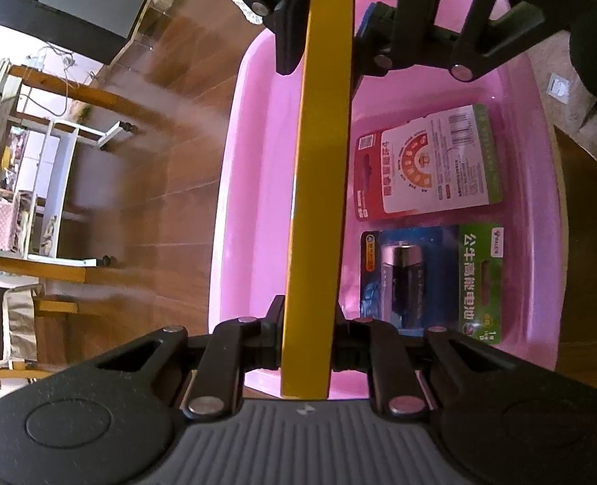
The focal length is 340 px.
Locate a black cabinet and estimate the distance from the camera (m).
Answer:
[56,6], 0.912 m

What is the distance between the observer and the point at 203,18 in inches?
40.89

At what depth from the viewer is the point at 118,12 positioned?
1158mm

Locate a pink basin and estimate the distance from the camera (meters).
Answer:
(252, 202), 0.232 meters

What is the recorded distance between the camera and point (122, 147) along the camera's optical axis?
4.171ft

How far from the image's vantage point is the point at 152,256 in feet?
3.050

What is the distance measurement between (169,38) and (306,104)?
151.5 centimetres

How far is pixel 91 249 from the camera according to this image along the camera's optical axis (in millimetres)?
1336

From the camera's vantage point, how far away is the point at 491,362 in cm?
7.1

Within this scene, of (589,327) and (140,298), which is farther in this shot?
(140,298)

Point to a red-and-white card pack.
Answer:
(425, 166)

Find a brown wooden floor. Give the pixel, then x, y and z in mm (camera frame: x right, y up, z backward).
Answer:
[161,157], at (-436, 266, -993)

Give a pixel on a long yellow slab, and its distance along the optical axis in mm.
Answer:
(321,184), 89 mm

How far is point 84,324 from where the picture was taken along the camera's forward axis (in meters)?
1.342

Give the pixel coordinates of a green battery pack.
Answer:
(430,284)

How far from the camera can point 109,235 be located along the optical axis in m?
1.198

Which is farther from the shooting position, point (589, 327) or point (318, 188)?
point (589, 327)

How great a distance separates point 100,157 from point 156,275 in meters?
0.975

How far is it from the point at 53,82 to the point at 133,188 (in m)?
0.914

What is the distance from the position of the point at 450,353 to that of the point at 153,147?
1161mm

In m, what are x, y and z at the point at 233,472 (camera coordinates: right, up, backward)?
(-0.010, -0.036, -0.044)

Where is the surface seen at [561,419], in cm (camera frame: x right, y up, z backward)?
(5.0, -3.5, -4.4)

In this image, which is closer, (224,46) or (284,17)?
(284,17)
